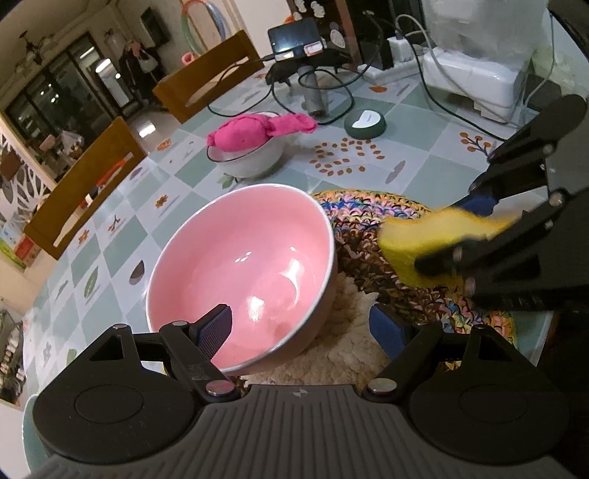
**How much farther from the viewer is pixel (x=437, y=263) than pixel (x=478, y=333)? Roughly is fine.**
about 8cm

**Work out how far pixel (x=142, y=83) is from the camera's viewpoint. Roughly is fine.**
about 339cm

**Give the depth of pixel (x=381, y=271) relative to the camera. Roughly is fine.**
about 24cm

